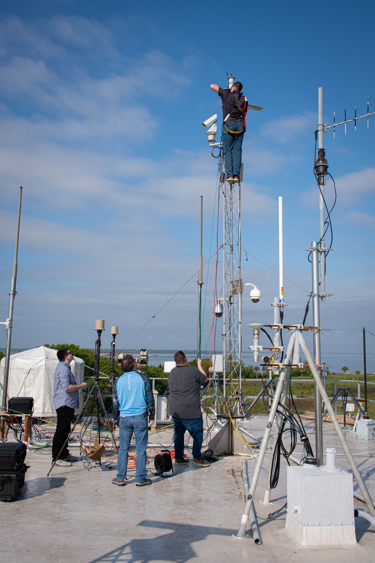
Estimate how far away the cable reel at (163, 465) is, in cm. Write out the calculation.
Edge pixels: (166, 449), (166, 477)
True span ≈ 37.3 cm
Span in pixels = 477 − 449 = 28 px
Focal length ≈ 430 px
Distance from the camera = focal length × true span / span in pixels = 430 × 37.3 / 28 = 572.8 cm
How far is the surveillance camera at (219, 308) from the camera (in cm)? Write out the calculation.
Edge pixels: (218, 297), (218, 317)
True span ≈ 42.5 cm
Span in pixels = 317 − 297 = 20 px
Distance from the camera = focal length × true span / span in pixels = 430 × 42.5 / 20 = 913.8 cm
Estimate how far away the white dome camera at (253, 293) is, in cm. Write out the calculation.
Edge pixels: (248, 283), (256, 302)
True span ≈ 33.3 cm
Span in pixels = √((256 − 248)² + (302 − 283)²) = 21 px
Distance from the camera = focal length × true span / span in pixels = 430 × 33.3 / 21 = 681.9 cm
